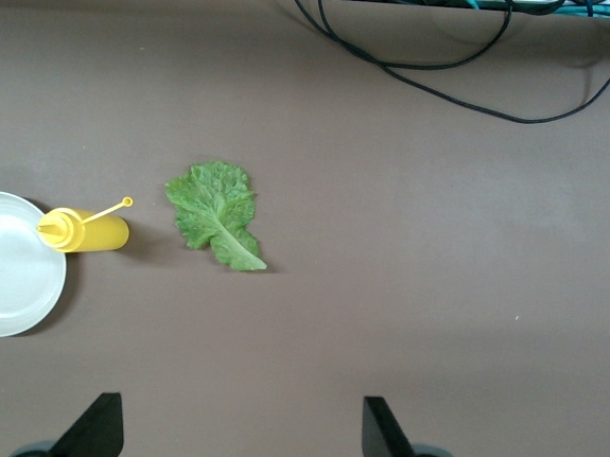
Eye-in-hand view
How much more forward travel do the fingers need to be level with the leaf at [212, 196]?
a) 0.403 m
b) 0.144 m
c) 0.241 m
a) 0.403 m
Give the two-axis move, ignoring depth, that centers the gripper on the leaf at [212, 196].
a) 0.067 m to the left, 0.094 m up
b) 0.067 m to the right, 0.094 m down
c) 0.067 m to the left, 0.094 m down
d) 0.067 m to the right, 0.094 m up
a) 0.067 m to the left, 0.094 m up
to get to the yellow squeeze bottle at [71, 230], which way does the gripper go and how far on each axis
a) 0.195 m to the right, 0.056 m down, 0.268 m forward
b) 0.195 m to the left, 0.056 m up, 0.268 m forward
c) 0.195 m to the right, 0.056 m up, 0.268 m forward
d) 0.195 m to the left, 0.056 m down, 0.268 m forward
b) 0.195 m to the left, 0.056 m up, 0.268 m forward
